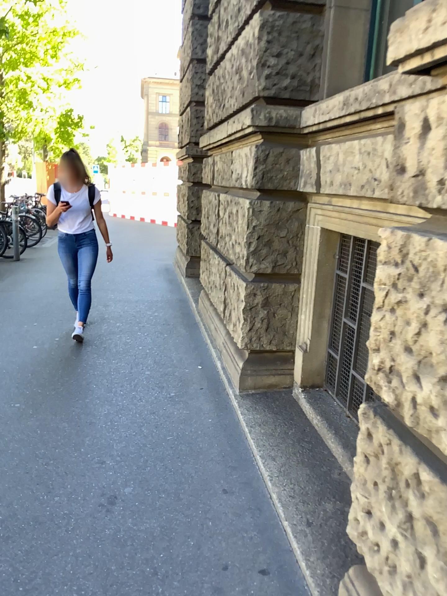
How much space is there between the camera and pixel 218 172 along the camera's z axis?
376cm

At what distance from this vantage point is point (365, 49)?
2.72 m

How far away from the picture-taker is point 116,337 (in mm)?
4469

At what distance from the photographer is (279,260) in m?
3.03

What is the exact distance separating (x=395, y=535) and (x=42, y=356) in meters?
3.33

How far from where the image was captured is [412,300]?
115 cm

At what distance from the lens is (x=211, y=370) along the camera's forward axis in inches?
148

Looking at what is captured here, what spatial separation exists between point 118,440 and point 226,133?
7.02 feet

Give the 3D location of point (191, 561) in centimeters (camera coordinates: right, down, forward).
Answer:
(-13, 100, 187)

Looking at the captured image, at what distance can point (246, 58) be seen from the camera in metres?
3.09

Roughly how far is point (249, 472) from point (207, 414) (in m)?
0.65

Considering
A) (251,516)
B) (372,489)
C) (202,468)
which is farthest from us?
(202,468)

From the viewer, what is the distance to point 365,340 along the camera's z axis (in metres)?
2.52

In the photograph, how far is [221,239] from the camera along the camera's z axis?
3672 mm

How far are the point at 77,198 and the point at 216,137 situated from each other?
1.40 metres

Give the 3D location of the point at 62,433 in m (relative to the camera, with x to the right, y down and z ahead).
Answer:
(-0.91, 0.77, 2.78)

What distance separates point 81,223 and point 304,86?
2.37m

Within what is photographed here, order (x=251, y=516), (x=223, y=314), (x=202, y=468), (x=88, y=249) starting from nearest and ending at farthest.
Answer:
1. (x=251, y=516)
2. (x=202, y=468)
3. (x=223, y=314)
4. (x=88, y=249)

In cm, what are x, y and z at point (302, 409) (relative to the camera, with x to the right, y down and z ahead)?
(46, 67, 293)

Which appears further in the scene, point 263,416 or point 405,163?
point 263,416

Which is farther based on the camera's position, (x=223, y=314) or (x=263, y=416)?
(x=223, y=314)

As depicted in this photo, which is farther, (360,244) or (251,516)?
(360,244)

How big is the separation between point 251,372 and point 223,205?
4.05 feet
